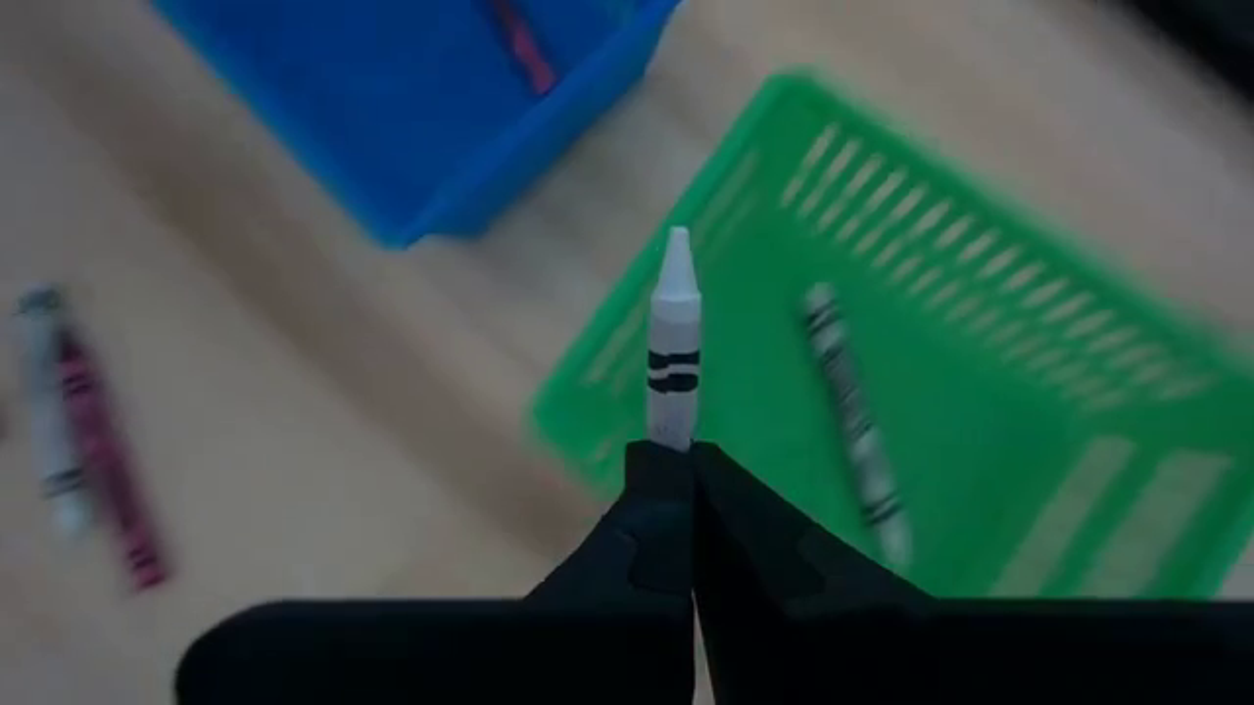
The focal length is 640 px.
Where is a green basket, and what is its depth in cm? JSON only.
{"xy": [1061, 402], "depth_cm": 19.8}
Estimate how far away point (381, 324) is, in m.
0.212
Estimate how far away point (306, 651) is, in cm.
3.6
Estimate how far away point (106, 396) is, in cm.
21.2
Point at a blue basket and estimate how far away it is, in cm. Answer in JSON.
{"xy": [385, 85], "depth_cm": 21.8}
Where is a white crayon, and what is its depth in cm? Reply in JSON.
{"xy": [676, 294], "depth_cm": 9.9}
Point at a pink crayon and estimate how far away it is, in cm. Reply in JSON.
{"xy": [93, 429], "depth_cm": 20.7}
